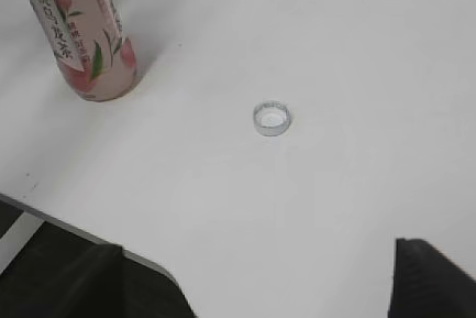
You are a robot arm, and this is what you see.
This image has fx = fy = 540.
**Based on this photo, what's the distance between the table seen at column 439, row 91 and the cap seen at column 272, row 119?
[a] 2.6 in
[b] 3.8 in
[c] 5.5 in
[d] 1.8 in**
[c]

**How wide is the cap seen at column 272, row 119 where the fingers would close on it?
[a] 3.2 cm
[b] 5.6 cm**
[a]

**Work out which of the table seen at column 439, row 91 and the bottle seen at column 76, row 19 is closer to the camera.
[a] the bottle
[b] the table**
[a]

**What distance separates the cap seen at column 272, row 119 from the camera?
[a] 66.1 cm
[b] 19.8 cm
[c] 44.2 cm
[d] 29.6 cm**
[c]

